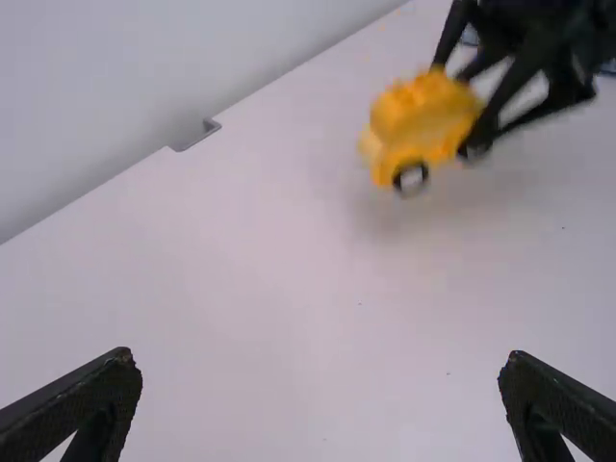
Q1. Need to know the nearer one: pixel 112,138 or pixel 449,207.
A1. Pixel 449,207

Q2. How far is pixel 260,295 from where the picture was taken in cm? No need to be exact. Don't use digits.
A2. Thirty centimetres

Q3. How far from the camera would you say pixel 530,317 is in cm? No need to be exact. Don't use digits.
A3. Twenty-six centimetres

Q4. Estimate how far pixel 211,386 lies from pixel 112,138 in the physical scene. (in cm) No need to be exact. Don't use digits.
A4. Thirty-two centimetres

Q5. depth from camera for pixel 196,322
(in cm) No need to be exact. Don't use digits.
A5. Twenty-nine centimetres

Q6. Distance of pixel 211,386 from the lens in cm? No need to be exact. Don't use digits.
A6. Twenty-five centimetres

Q7. Need depth of pixel 41,85 from the camera. (in cm) No need to be exact. Don't use digits.
A7. Thirty-six centimetres

